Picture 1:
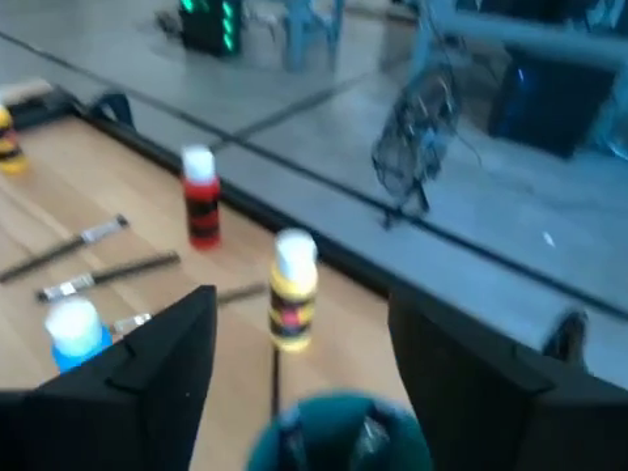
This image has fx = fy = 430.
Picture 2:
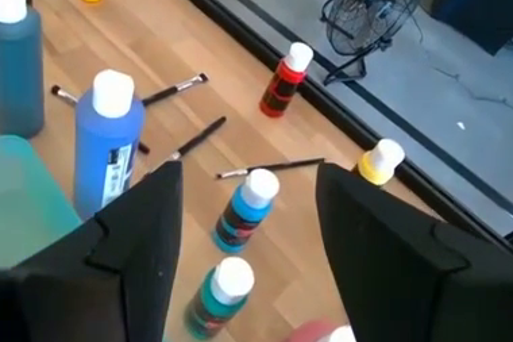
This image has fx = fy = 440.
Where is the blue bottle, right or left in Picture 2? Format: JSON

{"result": "left"}

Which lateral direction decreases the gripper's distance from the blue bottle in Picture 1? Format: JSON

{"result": "left"}

